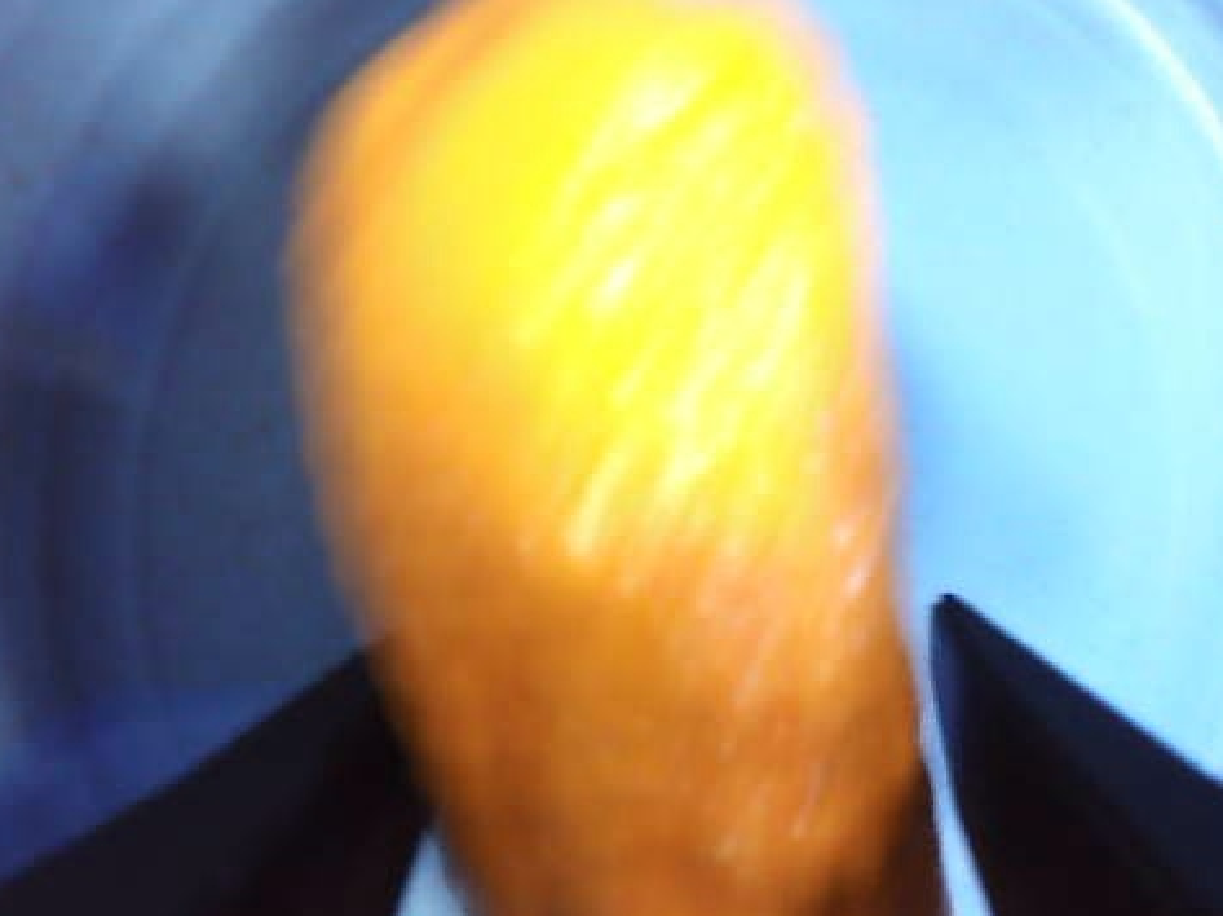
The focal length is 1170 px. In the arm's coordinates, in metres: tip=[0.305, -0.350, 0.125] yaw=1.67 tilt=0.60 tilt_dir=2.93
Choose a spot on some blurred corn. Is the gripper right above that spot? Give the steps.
Blurred corn: pixel (627, 477)
Going straight down, the gripper lands at: (703, 632)
Offset right in the picture ≈ -0.013 m
Offset up in the picture ≈ 0.013 m
Picture right, in the arm's axes = (cos(yaw), sin(yaw)) = (cos(1.67), sin(1.67)) = (-0.099, 0.995)
Picture up, in the arm's axes = (-sin(yaw), cos(yaw)) = (-0.995, -0.099)
Move = offset right × picture right + offset up × picture up = -0.013 × (-0.099, 0.995) + 0.013 × (-0.995, -0.099) = (-0.012, -0.014) m
Goal = tip + move = (0.305, -0.350) + (-0.012, -0.014) = (0.293, -0.364) m
Distance to move = √((-0.012)² + (-0.014)²) = 0.018 m
Lined up (within 0.02 m)? 0.018 < 0.02, so yes
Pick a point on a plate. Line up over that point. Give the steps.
Plate: pixel (1195, 376)
Going straight down, the gripper lands at: (703, 632)
Offset right in the picture ≈ 0.075 m
Offset up in the picture ≈ 0.034 m
Picture right, in the arm's axes = (cos(yaw), sin(yaw)) = (cos(1.67), sin(1.67)) = (-0.099, 0.995)
Picture up, in the arm's axes = (-sin(yaw), cos(yaw)) = (-0.995, -0.099)
Move = offset right × picture right + offset up × picture up = 0.075 × (-0.099, 0.995) + 0.034 × (-0.995, -0.099) = (-0.041, 0.071) m
Goal = tip + move = (0.305, -0.350) + (-0.041, 0.071) = (0.264, -0.279) m
Distance to move = √((-0.041)² + 0.071²) = 0.082 m
Lined up already (within 0.02 m)? 0.082 ≥ 0.02, so no
